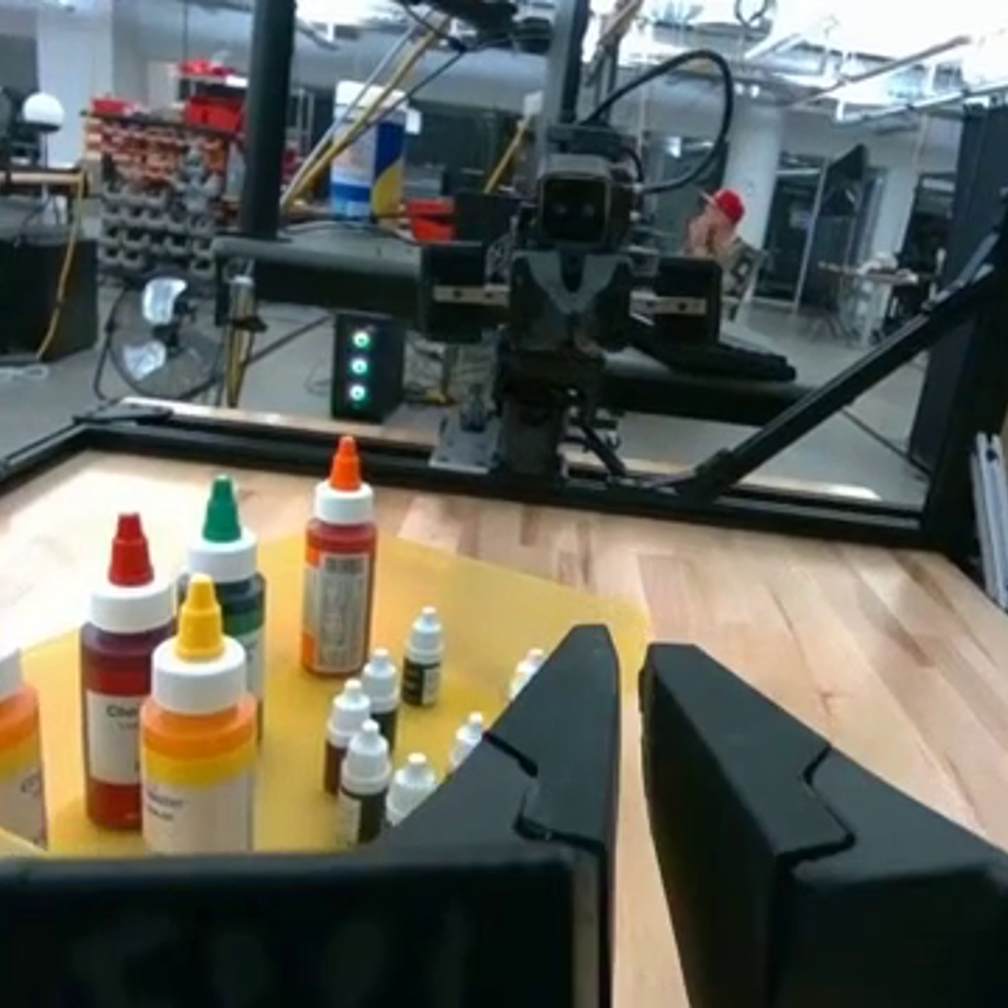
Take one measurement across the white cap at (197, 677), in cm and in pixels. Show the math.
Actual size: about 2.7 cm
Opposite edges: (152, 677), (245, 677)
Size in pixels = 245 - 152 = 93 px
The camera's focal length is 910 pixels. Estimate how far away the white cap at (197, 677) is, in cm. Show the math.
Distance from the camera = focal length * actual size / size in pixels = 910 * 2.7 / 93 = 26.4 cm
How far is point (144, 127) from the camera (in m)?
3.163
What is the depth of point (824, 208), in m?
3.931
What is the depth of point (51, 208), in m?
3.518
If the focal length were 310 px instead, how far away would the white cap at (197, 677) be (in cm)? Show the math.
Distance from the camera = focal length * actual size / size in pixels = 310 * 2.7 / 93 = 9.0 cm
